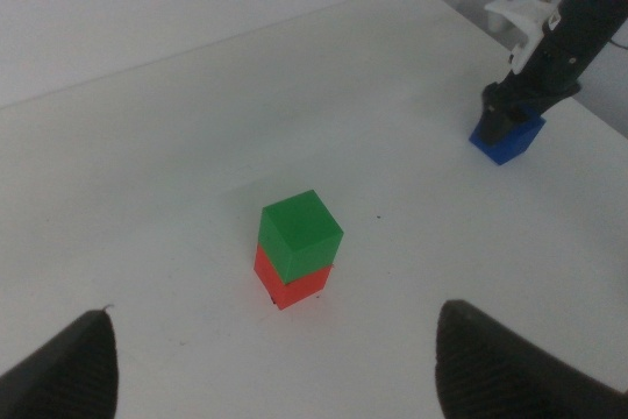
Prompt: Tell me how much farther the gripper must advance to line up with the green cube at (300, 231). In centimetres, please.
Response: 28.4 cm

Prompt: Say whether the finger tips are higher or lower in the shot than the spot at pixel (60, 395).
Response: Higher

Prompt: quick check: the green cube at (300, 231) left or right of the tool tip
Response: Right

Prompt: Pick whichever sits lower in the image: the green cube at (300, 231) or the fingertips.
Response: The fingertips

